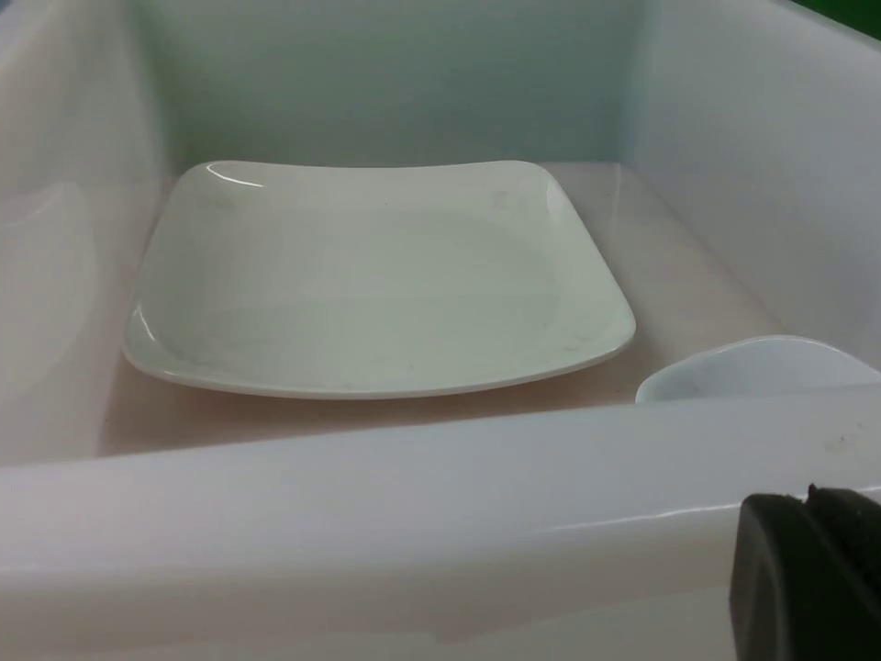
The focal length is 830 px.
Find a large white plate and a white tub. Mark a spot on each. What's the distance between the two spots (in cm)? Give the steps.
Large white plate: pixel (374, 283), depth ≈ 45.9 cm
White tub: pixel (489, 535), depth ≈ 13.0 cm
Difference in the image plane ≈ 9.0 cm
Depth difference = 45.9 − 13.0 = 32.9 cm
Straight-line distance = √(difference in the image plane² + depth difference²) = √(9.0² + 32.9²) = 34.1 cm
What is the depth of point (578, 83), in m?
0.593
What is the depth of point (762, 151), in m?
0.447
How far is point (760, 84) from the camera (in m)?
0.447
